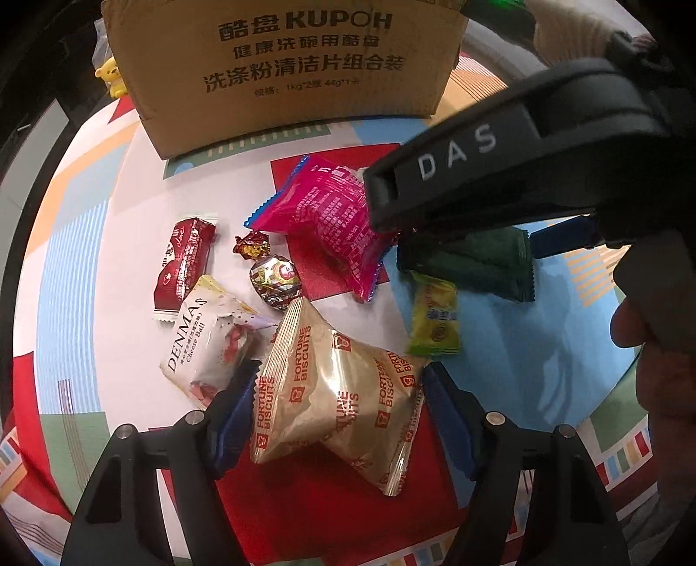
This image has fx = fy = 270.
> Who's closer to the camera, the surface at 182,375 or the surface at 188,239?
the surface at 182,375
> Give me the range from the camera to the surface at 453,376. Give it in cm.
12.2 cm
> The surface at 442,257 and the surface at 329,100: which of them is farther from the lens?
the surface at 329,100
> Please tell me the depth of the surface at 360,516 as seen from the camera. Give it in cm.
9.7 cm
